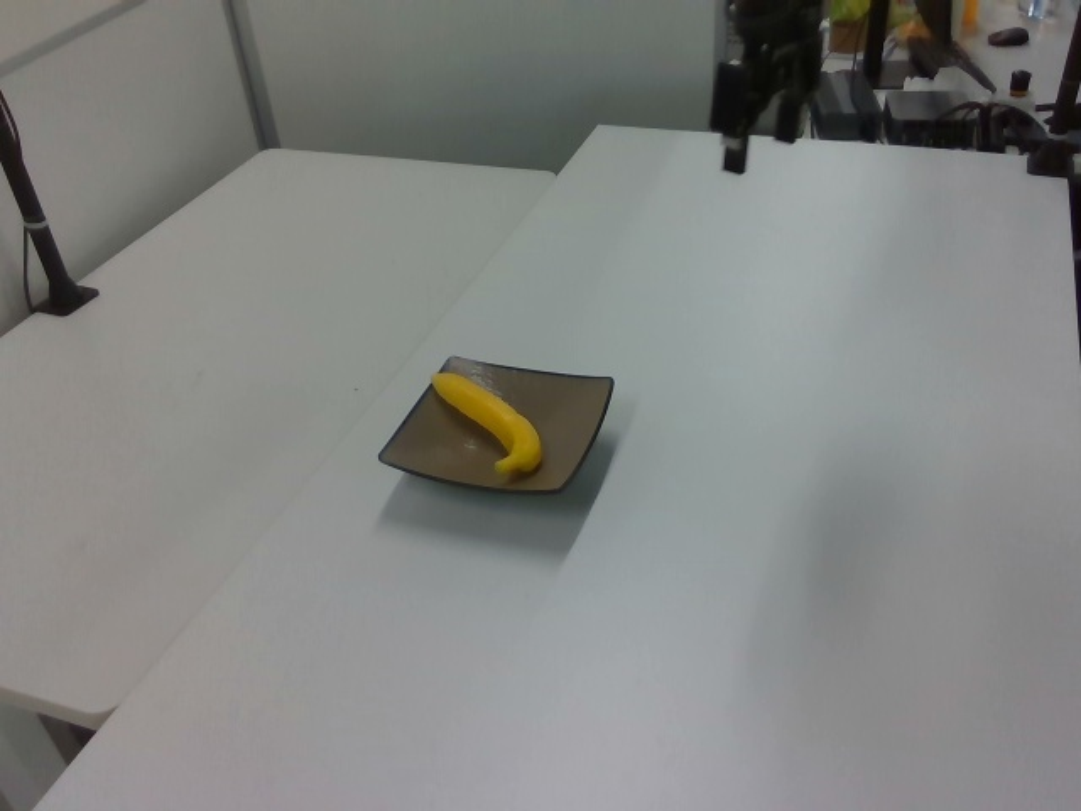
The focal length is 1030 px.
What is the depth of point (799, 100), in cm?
96.7
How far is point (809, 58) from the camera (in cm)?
96.0
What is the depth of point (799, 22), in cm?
86.7
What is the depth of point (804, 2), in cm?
85.8
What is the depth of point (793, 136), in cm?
99.2
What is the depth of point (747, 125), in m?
0.910
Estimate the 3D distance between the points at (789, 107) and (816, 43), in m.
0.062
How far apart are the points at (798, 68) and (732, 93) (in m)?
0.085
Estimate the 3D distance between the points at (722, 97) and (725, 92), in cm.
0.5
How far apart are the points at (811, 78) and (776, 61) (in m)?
0.081
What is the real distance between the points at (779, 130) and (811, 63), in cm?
6.8
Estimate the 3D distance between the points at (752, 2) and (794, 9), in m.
0.036
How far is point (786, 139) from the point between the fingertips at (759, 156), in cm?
4.4
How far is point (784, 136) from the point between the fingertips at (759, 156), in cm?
4.4
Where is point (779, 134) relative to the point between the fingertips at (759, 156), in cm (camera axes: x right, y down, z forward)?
2.5, -2.7, 2.4
